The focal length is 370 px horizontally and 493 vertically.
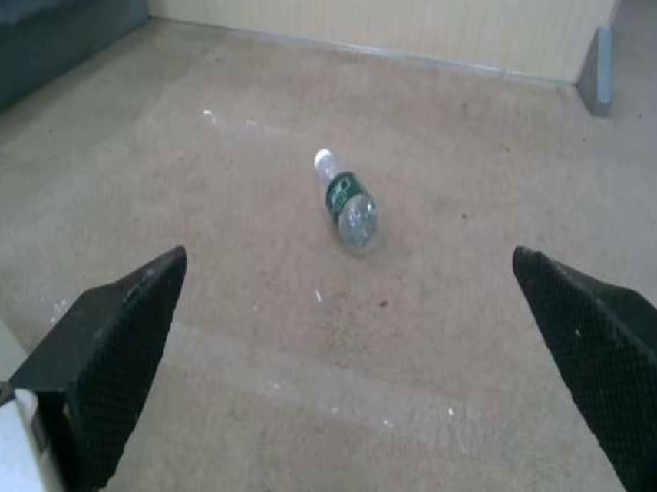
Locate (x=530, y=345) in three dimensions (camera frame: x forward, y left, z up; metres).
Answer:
(0.444, -0.238, -0.088)

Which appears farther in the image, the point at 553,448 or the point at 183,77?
the point at 183,77

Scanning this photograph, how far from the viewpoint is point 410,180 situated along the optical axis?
66.7 cm

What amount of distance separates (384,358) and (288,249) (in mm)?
186

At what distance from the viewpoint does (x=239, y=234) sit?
546 millimetres

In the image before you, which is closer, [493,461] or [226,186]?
[493,461]

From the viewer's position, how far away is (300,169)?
67.1 cm

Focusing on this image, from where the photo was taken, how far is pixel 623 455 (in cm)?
8.2

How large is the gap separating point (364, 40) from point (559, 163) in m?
0.584

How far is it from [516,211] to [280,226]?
0.387 metres

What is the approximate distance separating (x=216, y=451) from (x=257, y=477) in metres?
0.044

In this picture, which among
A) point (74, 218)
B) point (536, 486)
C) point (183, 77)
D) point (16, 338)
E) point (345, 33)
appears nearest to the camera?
point (536, 486)

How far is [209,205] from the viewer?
0.589m

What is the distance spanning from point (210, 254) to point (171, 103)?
425 mm

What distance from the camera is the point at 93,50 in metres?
0.964

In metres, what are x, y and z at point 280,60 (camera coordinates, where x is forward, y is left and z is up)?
(1.004, 0.128, 0.374)

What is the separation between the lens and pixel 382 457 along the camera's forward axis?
1.141ft

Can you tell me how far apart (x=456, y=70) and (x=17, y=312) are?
1018 mm

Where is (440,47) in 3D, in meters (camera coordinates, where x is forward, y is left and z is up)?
(1.046, -0.310, 0.412)

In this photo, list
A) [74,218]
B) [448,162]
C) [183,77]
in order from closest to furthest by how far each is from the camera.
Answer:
[74,218]
[448,162]
[183,77]

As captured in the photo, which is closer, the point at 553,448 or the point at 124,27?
the point at 553,448

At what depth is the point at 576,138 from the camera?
31.99 inches

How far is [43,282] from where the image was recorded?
18.52 inches
